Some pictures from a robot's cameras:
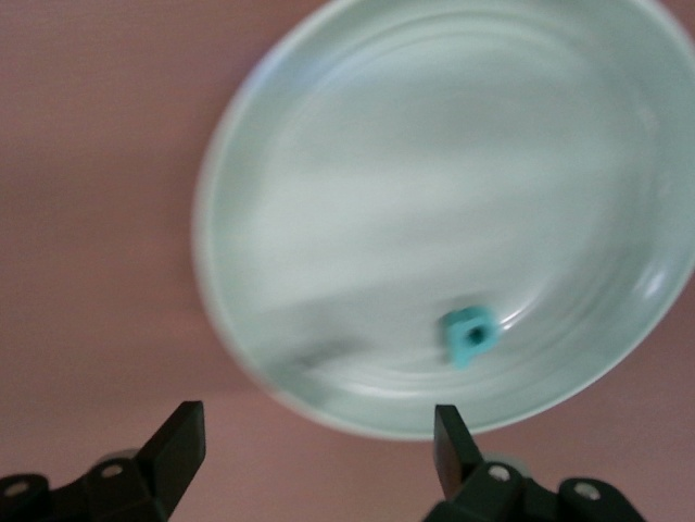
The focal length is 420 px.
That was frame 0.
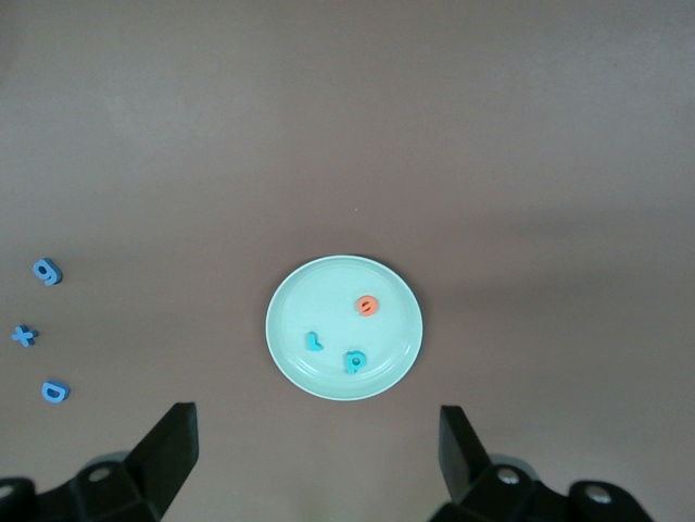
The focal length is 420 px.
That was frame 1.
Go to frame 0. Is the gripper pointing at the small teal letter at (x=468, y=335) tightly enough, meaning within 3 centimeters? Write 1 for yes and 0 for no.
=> 0
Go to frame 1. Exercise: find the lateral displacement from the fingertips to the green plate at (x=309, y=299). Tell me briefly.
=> 3.8 centimeters left, more or less.
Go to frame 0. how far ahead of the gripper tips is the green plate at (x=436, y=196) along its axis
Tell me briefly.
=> Estimated 2.0 centimeters.
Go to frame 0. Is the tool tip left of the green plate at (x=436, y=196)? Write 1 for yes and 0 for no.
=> 1
